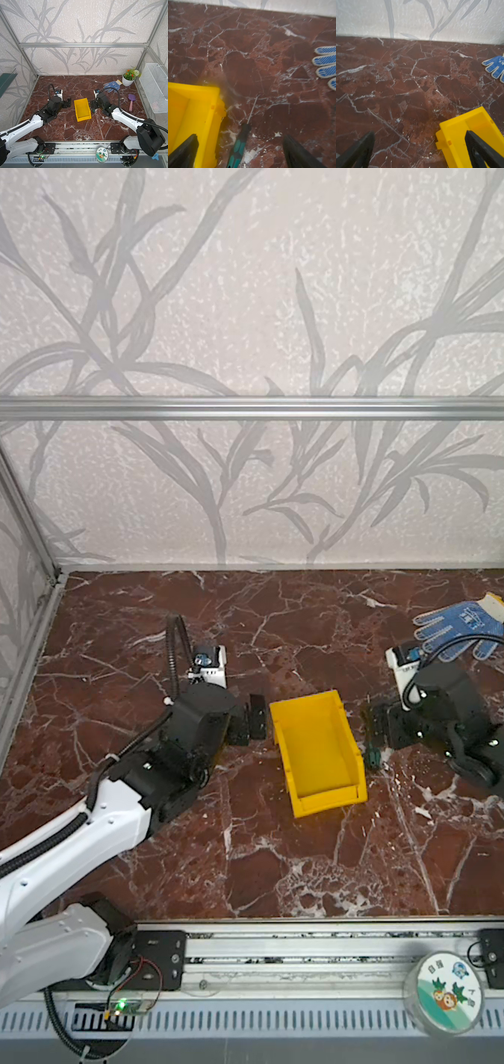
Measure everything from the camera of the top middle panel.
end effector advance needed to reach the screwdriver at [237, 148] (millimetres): 47
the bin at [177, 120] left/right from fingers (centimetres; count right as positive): -15
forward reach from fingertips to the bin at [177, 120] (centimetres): 10
